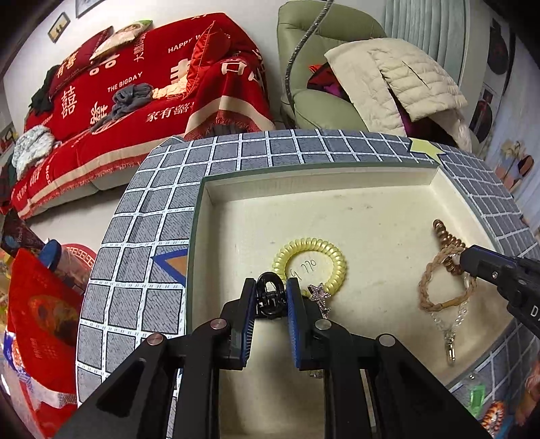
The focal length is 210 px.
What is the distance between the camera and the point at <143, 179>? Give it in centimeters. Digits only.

23.9

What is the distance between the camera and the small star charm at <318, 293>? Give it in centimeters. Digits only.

13.2

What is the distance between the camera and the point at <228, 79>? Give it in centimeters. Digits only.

57.2

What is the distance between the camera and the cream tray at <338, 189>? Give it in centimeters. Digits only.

21.2

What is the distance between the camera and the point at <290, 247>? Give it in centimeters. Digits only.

16.1

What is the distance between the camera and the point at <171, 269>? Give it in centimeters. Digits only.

16.1

